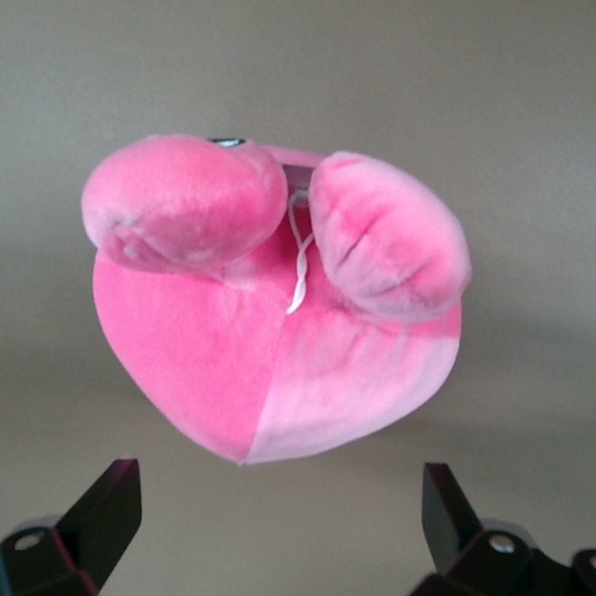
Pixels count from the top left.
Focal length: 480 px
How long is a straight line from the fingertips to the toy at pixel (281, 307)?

About 5.7 centimetres

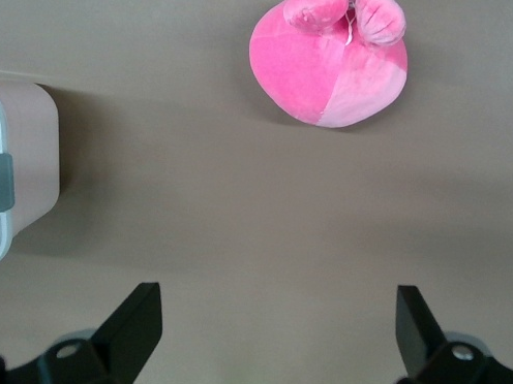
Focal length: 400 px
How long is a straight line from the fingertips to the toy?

About 28.2 centimetres

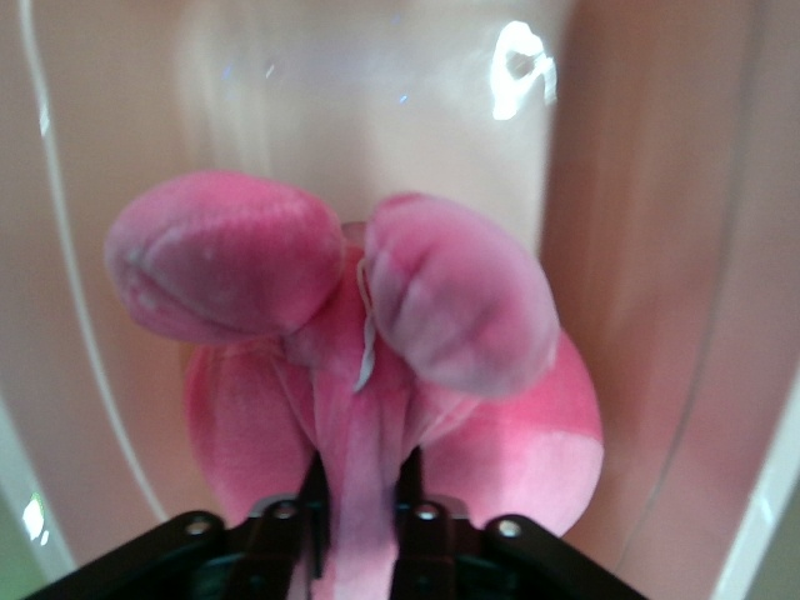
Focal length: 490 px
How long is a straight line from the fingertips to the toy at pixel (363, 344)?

About 5.0 centimetres

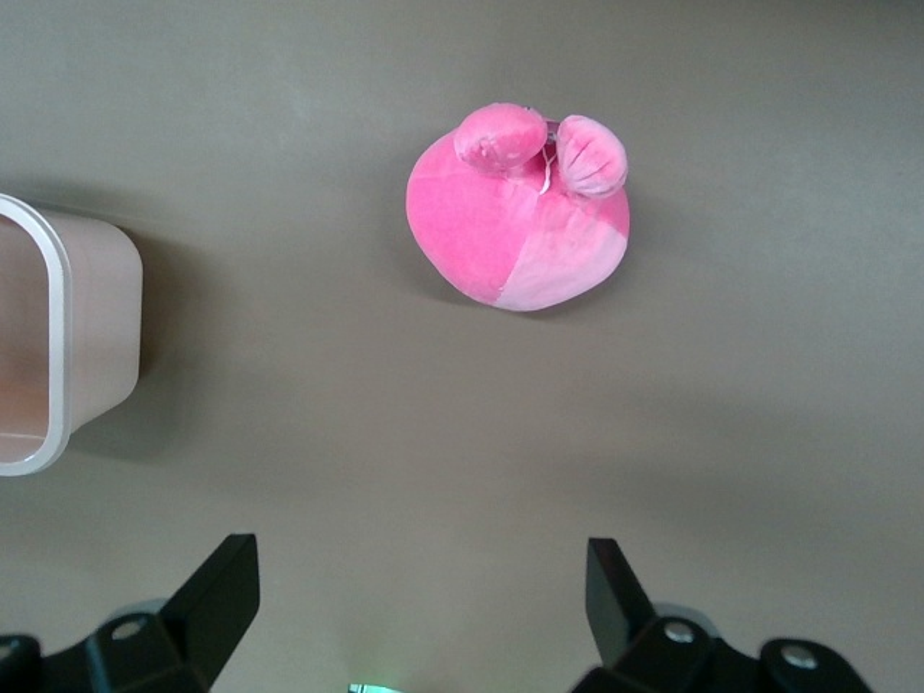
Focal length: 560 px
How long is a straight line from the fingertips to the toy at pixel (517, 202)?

About 28.2 centimetres

